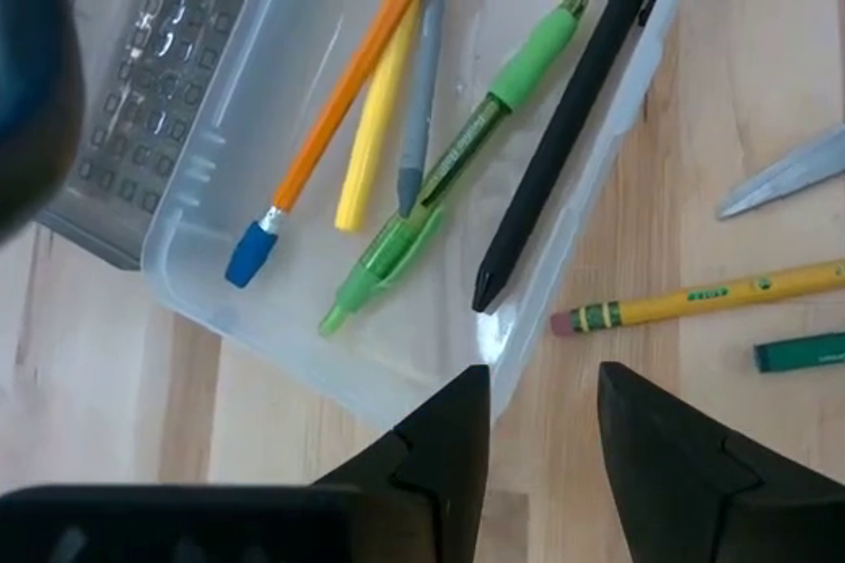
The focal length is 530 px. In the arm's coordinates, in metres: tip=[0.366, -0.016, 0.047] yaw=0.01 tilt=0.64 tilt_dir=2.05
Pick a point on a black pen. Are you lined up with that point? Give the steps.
Black pen: pixel (560, 139)
Where the gripper would land if lowered straight down: (591, 397)
Error right in the picture ≈ -0.003 m
Error up in the picture ≈ 0.079 m
Picture right, in the arm's axes = (cos(yaw), sin(yaw)) = (cos(0.01), sin(0.01)) = (1.000, 0.010)
Picture up, in the arm's axes = (-sin(yaw), cos(yaw)) = (-0.010, 1.000)
Move = error right × picture right + error up × picture up = -0.003 × (1.000, 0.010) + 0.079 × (-0.010, 1.000) = (-0.004, 0.079) m
Target = tip + move = (0.366, -0.016) + (-0.004, 0.079) = (0.362, 0.063) m
Distance to move = √((-0.004)² + 0.079²) = 0.079 m
Lined up (within 0.02 m)? 0.079 ≥ 0.02, so no
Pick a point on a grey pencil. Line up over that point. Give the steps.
Grey pencil: pixel (417, 106)
Where the gripper would land if lowered straight down: (591, 397)
Error right in the picture ≈ -0.050 m
Error up in the picture ≈ 0.097 m
Picture right, in the arm's axes = (cos(yaw), sin(yaw)) = (cos(0.01), sin(0.01)) = (1.000, 0.010)
Picture up, in the arm's axes = (-sin(yaw), cos(yaw)) = (-0.010, 1.000)
Move = error right × picture right + error up × picture up = -0.050 × (1.000, 0.010) + 0.097 × (-0.010, 1.000) = (-0.051, 0.097) m
Target = tip + move = (0.366, -0.016) + (-0.051, 0.097) = (0.315, 0.081) m
Distance to move = √((-0.051)² + 0.097²) = 0.110 m
Lined up already (within 0.02 m)? 0.110 ≥ 0.02, so no
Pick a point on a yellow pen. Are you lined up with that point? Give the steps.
Yellow pen: pixel (375, 132)
Where the gripper would land if lowered straight down: (591, 397)
Error right in the picture ≈ -0.067 m
Error up in the picture ≈ 0.091 m
Picture right, in the arm's axes = (cos(yaw), sin(yaw)) = (cos(0.01), sin(0.01)) = (1.000, 0.010)
Picture up, in the arm's axes = (-sin(yaw), cos(yaw)) = (-0.010, 1.000)
Move = error right × picture right + error up × picture up = -0.067 × (1.000, 0.010) + 0.091 × (-0.010, 1.000) = (-0.068, 0.090) m
Target = tip + move = (0.366, -0.016) + (-0.068, 0.090) = (0.298, 0.074) m
Distance to move = √((-0.068)² + 0.090²) = 0.113 m
Lined up (within 0.02 m)? 0.113 ≥ 0.02, so no
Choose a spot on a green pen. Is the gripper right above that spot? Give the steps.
Green pen: pixel (445, 171)
Where the gripper would land if lowered straight down: (591, 397)
Error right in the picture ≈ -0.041 m
Error up in the picture ≈ 0.072 m
Picture right, in the arm's axes = (cos(yaw), sin(yaw)) = (cos(0.01), sin(0.01)) = (1.000, 0.010)
Picture up, in the arm's axes = (-sin(yaw), cos(yaw)) = (-0.010, 1.000)
Move = error right × picture right + error up × picture up = -0.041 × (1.000, 0.010) + 0.072 × (-0.010, 1.000) = (-0.042, 0.072) m
Target = tip + move = (0.366, -0.016) + (-0.042, 0.072) = (0.324, 0.056) m
Distance to move = √((-0.042)² + 0.072²) = 0.083 m
Lined up (within 0.02 m)? 0.083 ≥ 0.02, so no
